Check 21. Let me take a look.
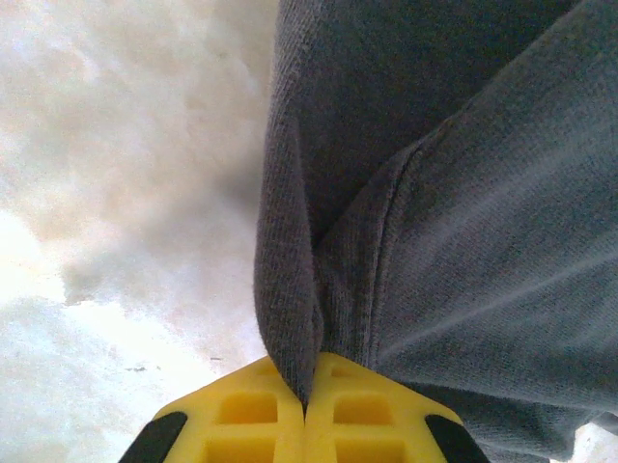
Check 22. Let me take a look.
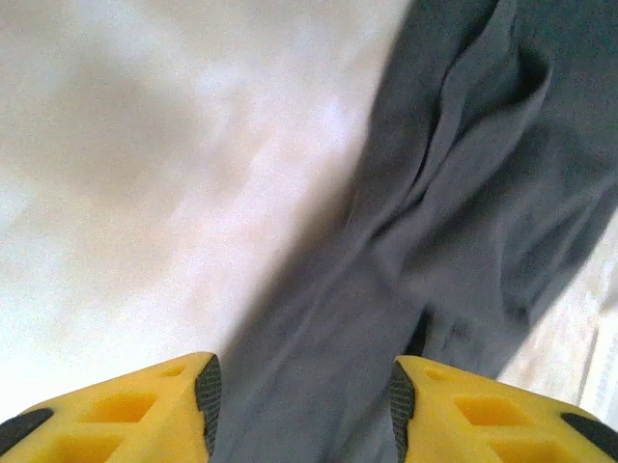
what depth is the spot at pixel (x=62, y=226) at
11.4 centimetres.

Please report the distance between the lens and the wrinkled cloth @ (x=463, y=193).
19.0 centimetres.

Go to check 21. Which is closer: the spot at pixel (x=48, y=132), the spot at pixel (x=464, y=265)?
The spot at pixel (x=48, y=132).

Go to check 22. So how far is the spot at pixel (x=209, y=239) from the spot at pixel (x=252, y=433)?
10.1 centimetres.

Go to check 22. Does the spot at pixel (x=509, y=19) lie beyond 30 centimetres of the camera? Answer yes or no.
No.

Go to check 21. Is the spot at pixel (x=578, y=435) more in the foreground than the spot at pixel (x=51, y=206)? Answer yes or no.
No.

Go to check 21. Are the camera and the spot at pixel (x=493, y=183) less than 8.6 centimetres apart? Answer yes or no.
No.

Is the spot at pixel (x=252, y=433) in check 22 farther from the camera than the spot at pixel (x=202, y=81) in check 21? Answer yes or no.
Yes.

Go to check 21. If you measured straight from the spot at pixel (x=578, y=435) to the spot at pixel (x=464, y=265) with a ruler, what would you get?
27.2 centimetres.

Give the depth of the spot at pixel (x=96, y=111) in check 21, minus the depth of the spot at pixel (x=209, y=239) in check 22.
-2.6 centimetres.

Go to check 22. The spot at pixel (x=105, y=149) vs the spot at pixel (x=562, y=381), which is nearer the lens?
The spot at pixel (x=105, y=149).

